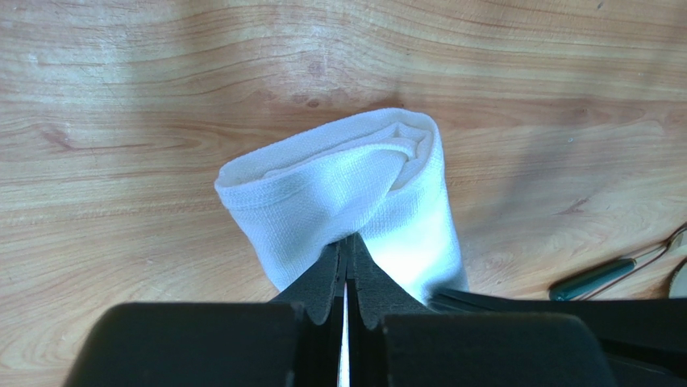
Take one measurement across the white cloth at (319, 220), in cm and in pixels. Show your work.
Real size ≈ 8.3 cm
Edges: (246, 234), (446, 197)
Apparent size = √((446 − 246)² + (234 − 197)²) = 203 px
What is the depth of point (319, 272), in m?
0.099
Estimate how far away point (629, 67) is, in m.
0.169
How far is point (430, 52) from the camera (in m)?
0.127
